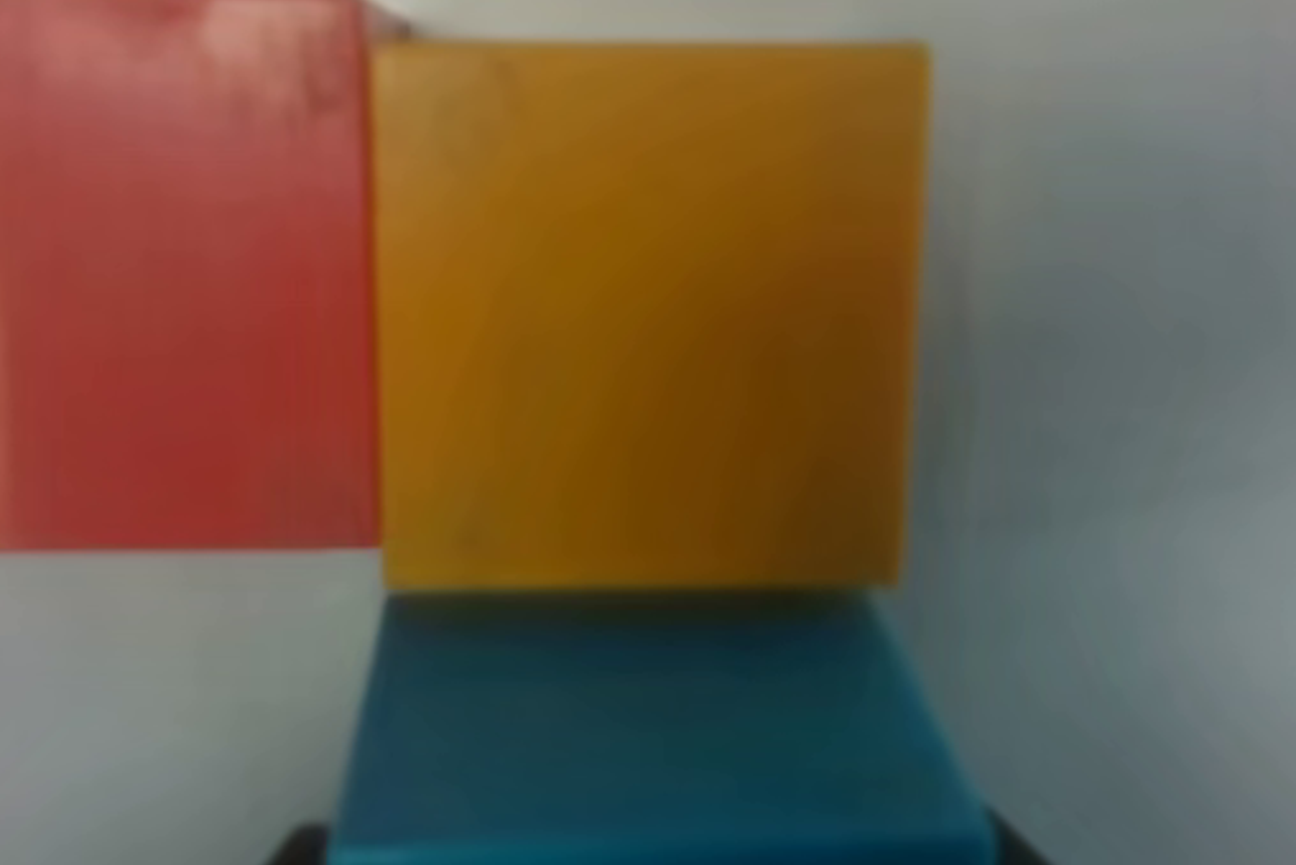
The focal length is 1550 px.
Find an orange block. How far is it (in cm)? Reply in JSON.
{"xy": [649, 248], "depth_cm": 12.1}
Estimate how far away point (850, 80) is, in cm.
11.8
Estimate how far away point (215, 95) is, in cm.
11.8
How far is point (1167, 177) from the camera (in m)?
0.153
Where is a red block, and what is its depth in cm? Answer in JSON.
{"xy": [88, 202], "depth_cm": 12.0}
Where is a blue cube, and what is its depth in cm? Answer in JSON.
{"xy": [664, 848], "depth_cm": 9.6}
